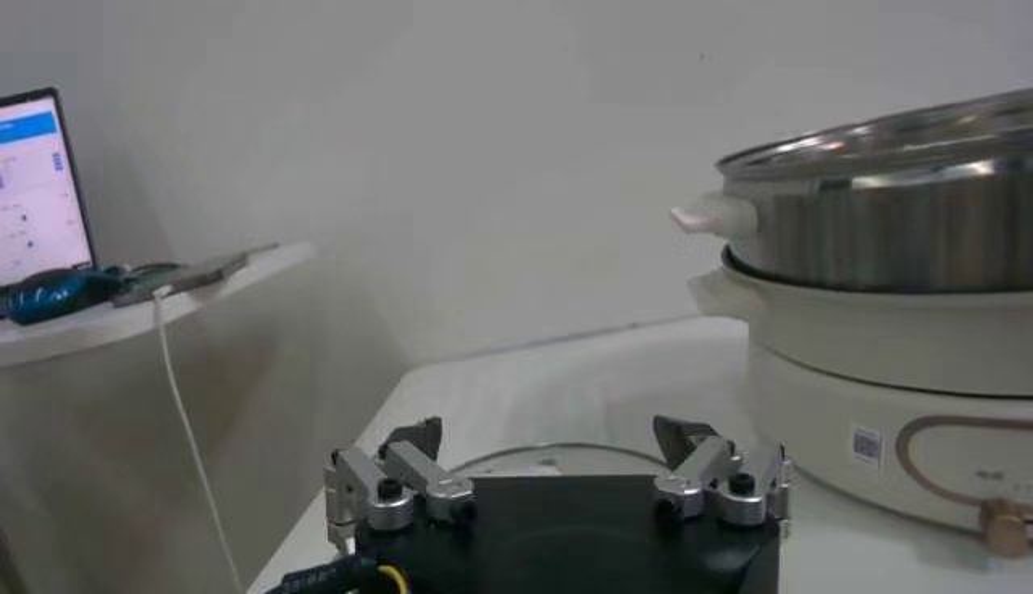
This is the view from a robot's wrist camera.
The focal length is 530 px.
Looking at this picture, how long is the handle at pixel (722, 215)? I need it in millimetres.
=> About 59 millimeters, I think.
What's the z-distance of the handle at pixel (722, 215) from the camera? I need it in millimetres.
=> Roughly 348 millimeters.
